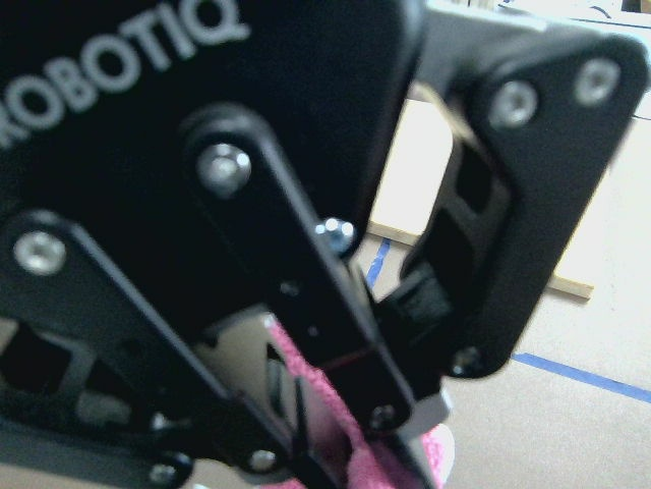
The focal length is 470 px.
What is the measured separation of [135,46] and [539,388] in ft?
1.199

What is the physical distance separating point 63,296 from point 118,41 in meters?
0.041

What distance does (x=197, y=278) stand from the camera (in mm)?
84

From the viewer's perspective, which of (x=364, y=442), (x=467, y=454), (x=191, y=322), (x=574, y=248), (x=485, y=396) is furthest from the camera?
(x=574, y=248)

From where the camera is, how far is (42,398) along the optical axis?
94mm

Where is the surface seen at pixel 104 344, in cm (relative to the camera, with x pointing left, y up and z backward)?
(4.0, -1.8, -8.4)

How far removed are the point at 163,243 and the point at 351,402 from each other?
0.060 m

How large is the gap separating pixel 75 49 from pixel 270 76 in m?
0.026

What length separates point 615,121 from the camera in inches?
3.05

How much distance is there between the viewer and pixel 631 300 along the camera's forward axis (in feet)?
1.334

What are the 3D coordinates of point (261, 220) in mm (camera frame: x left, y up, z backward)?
(11, 4, -78)

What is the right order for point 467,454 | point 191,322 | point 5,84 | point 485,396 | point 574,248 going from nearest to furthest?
point 5,84, point 191,322, point 467,454, point 485,396, point 574,248

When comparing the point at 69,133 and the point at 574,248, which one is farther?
the point at 574,248

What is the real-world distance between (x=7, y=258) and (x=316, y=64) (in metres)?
0.055

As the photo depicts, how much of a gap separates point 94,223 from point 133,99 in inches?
0.84

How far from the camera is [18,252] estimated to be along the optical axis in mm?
71

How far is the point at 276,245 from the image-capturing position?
0.081 meters

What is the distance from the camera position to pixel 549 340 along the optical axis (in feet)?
1.243

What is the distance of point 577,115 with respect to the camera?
7.7 cm

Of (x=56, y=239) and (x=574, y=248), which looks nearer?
(x=56, y=239)

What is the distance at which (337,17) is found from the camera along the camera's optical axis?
6.7cm

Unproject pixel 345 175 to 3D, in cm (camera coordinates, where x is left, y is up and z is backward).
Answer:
(-0.3, 1.1, -8.0)

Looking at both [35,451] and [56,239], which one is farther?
[35,451]
